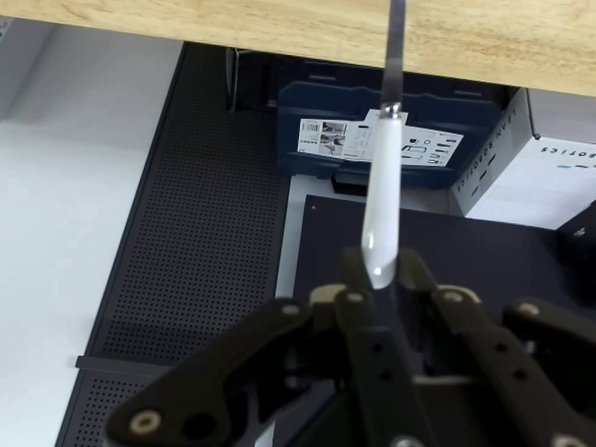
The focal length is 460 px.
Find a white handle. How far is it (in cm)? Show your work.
Location: (380, 224)
Opposite edges: (378, 289), (384, 118)
Size in the image = √((384 − 378)² + (289 − 118)²) = 171 px
Actual size ≈ 5.9 cm
Distance from the camera = focal length × actual size / size in the image = 460 × 5.9 / 171 = 15.9 cm
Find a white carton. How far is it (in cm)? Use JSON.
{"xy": [570, 141], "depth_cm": 68.1}
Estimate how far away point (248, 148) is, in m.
1.00
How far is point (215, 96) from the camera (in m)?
1.06
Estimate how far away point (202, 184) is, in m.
0.96
